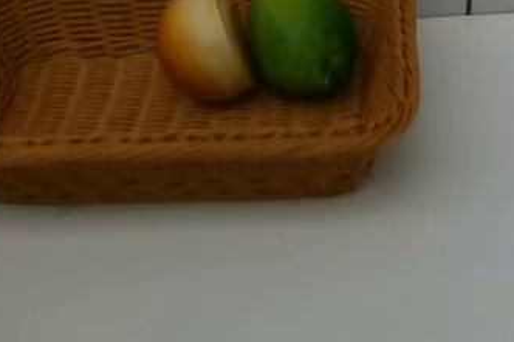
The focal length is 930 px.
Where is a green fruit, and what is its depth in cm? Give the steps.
Pixel: (302, 30)
Opposite edges: (250, 37), (355, 37)
Span in the image = 355 − 250 = 105 px
Physical span ≈ 6.1 cm
Distance from the camera = focal length × physical span / span in the image = 930 × 6.1 / 105 = 54.0 cm
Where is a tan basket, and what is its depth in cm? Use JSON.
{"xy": [37, 95], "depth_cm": 58.4}
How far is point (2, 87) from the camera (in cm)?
57.7
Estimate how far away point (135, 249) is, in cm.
49.7
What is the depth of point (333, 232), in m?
0.495
